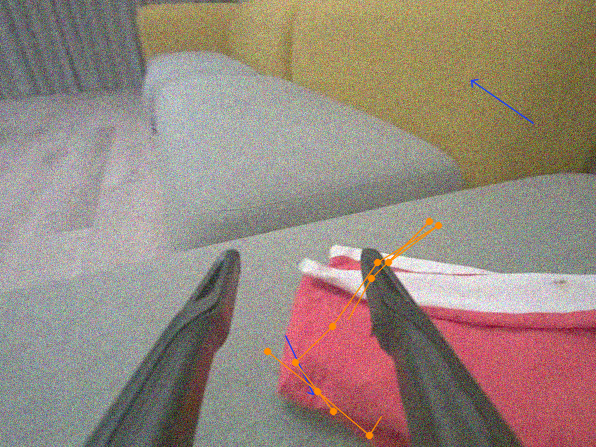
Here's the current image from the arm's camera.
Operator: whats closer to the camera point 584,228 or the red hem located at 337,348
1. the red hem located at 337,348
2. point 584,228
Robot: 1. the red hem located at 337,348
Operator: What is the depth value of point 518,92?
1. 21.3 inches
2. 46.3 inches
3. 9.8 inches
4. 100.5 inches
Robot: 1. 21.3 inches
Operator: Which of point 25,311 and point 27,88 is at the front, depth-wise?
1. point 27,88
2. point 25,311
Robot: 2. point 25,311
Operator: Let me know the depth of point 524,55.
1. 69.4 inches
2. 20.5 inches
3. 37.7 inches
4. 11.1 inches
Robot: 2. 20.5 inches
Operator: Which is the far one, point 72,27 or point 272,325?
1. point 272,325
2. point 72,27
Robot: 2. point 72,27
